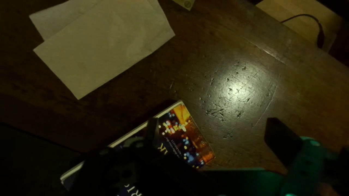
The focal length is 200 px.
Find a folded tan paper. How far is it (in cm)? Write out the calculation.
Pixel: (106, 51)
Edge pixels: (86, 12), (126, 69)
Size in the image = √((126 - 86)² + (69 - 12)²) = 70 px
Actual size ≈ 9.3 cm
Distance = focal length · actual size / size in the image = 200 · 9.3 / 70 = 26.6 cm
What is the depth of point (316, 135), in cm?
36.9
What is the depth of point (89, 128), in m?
0.29
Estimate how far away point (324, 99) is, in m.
0.37
